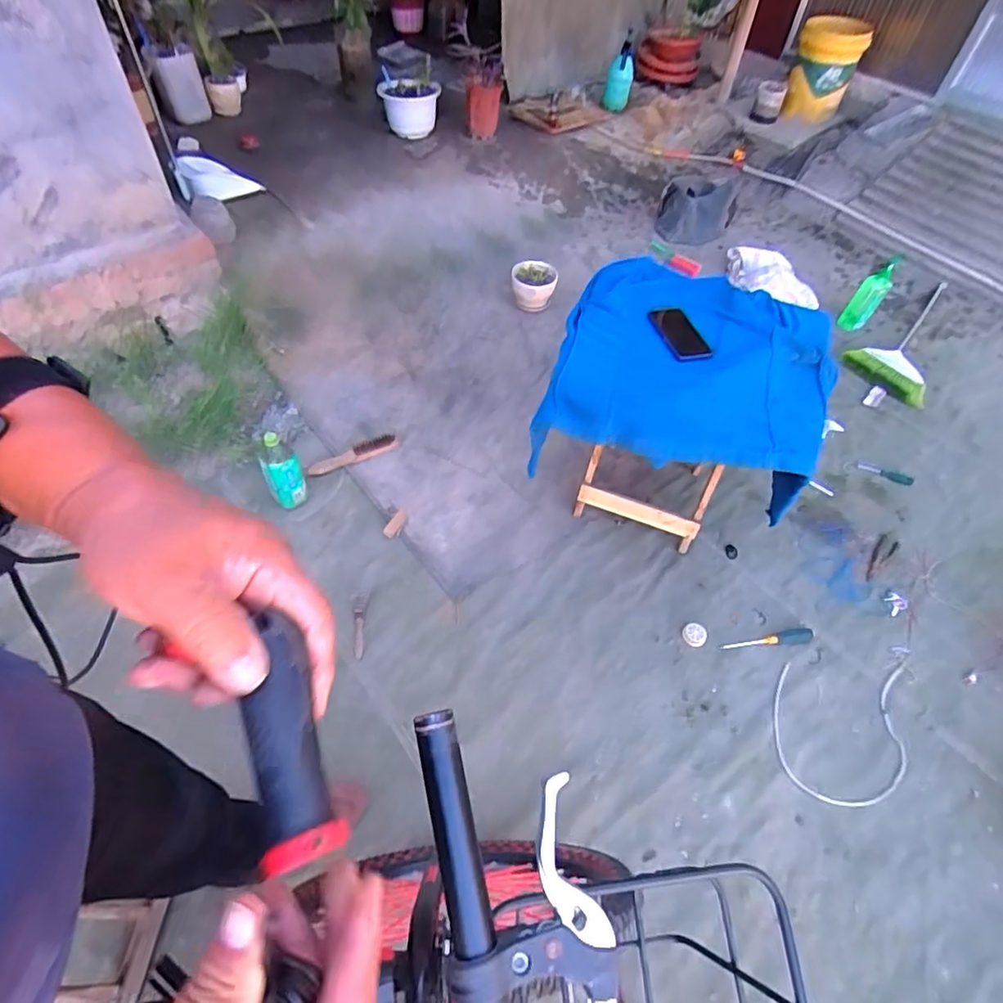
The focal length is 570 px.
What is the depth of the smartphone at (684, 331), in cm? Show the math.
Edge pixels: (659, 309), (697, 360)
Real size across the line of sight ≈ 12.6 cm
Size in pixels = sqrt((697 - 659)^2 + (360 - 309)^2) = 64 px
Distance from the camera = focal length * real size / size in pixels = 570 * 12.6 / 64 = 112.2 cm
